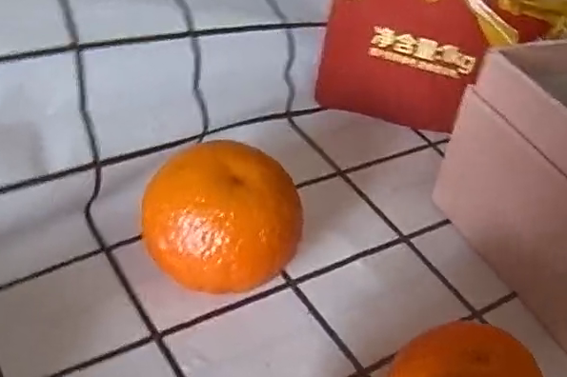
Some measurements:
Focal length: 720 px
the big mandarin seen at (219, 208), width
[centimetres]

4.7 centimetres.

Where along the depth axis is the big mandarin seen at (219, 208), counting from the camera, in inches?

7.7 inches.

